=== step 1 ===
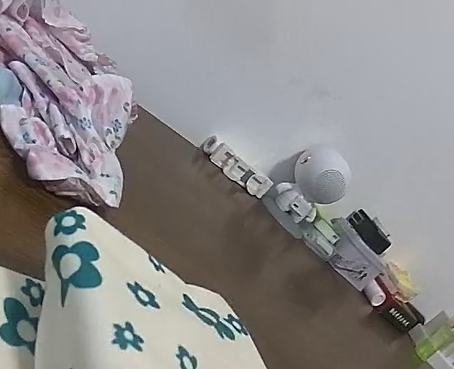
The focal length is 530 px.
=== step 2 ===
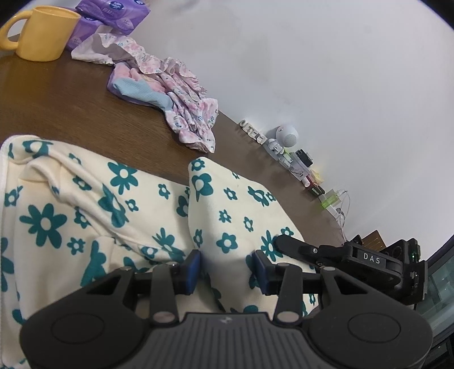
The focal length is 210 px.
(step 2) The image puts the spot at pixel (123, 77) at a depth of 24.7 cm.
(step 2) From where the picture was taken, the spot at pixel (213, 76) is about 55.3 cm away.
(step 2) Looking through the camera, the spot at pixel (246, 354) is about 4.4 cm away.
